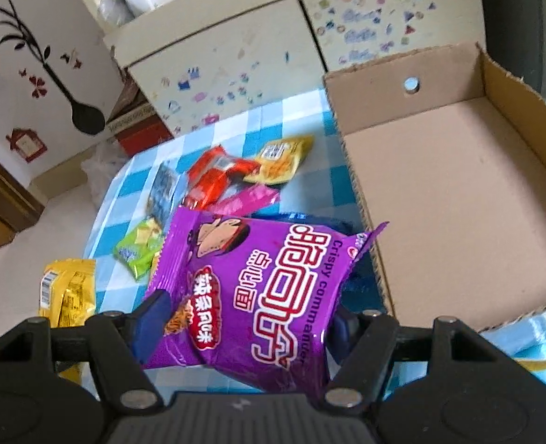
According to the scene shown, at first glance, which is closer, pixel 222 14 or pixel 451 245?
pixel 451 245

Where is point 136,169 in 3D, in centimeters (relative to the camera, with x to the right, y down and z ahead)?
(-22.1, -8.5, 52.9)

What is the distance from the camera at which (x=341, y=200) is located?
33.2 centimetres

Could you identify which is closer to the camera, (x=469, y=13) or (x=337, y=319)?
(x=337, y=319)

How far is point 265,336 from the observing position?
0.368 ft

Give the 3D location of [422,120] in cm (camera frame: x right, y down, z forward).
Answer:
(16.4, -10.9, 34.2)

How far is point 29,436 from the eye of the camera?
0.037 meters

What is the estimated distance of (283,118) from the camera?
1.499 feet

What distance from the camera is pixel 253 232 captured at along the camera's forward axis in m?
0.132

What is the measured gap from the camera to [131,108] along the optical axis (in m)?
0.678

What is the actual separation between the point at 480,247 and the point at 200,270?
21.8cm

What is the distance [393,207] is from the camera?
11.53 inches

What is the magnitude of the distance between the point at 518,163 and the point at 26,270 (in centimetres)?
135.3

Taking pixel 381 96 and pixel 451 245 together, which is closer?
pixel 451 245

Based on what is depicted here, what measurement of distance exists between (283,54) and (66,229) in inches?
39.03

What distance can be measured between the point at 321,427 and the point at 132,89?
852 millimetres

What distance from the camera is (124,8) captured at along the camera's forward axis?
401 mm
